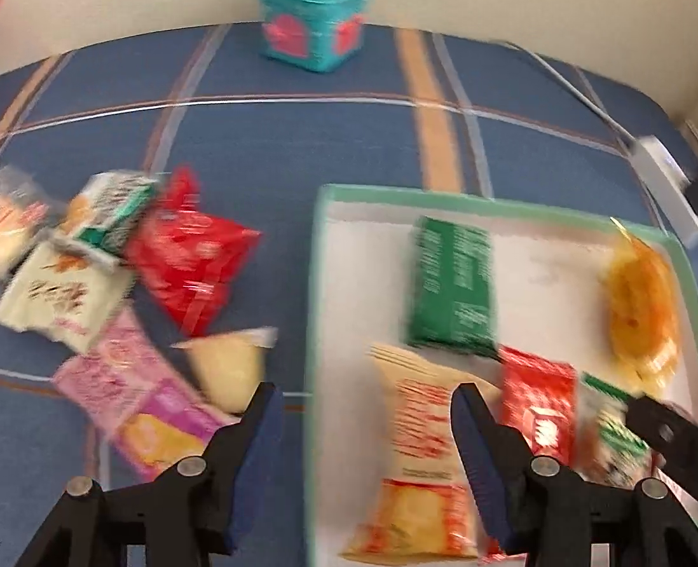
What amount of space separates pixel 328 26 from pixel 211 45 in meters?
0.13

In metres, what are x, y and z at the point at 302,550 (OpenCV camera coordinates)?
(-0.024, 0.130, 0.158)

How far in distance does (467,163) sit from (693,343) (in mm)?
233

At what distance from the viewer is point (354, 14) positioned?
279 millimetres

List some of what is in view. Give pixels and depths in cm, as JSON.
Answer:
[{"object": "teal toy box", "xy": [313, 14], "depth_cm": 25.4}, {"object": "jelly cup", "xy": [226, 371], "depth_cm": 16.7}, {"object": "red bag", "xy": [189, 255], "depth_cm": 17.9}, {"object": "pink packet", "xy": [131, 396], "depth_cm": 15.0}]

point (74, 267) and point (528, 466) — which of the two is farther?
point (74, 267)

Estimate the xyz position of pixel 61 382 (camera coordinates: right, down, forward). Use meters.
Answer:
(-0.150, 0.050, 0.158)

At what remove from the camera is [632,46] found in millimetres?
345

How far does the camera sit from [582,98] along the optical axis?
34.5 centimetres

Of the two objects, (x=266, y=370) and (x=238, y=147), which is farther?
(x=238, y=147)

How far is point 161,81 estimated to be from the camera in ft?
0.94

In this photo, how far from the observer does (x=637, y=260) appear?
206 millimetres

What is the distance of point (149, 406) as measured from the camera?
14.8cm

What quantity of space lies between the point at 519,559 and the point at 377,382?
132 millimetres

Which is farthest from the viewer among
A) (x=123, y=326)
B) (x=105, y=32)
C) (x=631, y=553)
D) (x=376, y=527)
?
(x=105, y=32)

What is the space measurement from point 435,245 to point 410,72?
0.20 m

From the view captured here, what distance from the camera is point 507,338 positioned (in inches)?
8.44

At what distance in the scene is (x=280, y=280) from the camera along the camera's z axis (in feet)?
0.71
